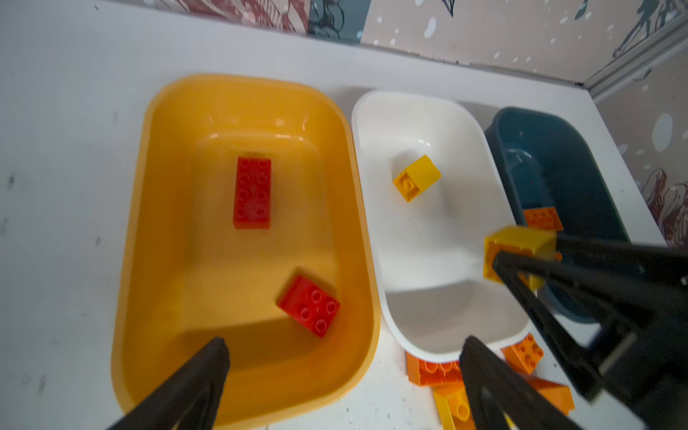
> Would sliding the yellow lego near 421,173 a little leftward in the image bring it nearer to the glossy red studded brick near 306,302?
yes
> With the camera looking straight north, which compass direction, west or east, leads from the glossy red studded brick near 306,302 toward the yellow lego near 421,173?
east
> Is the yellow tray near 206,275 closest to the right or left edge of the photo?
left
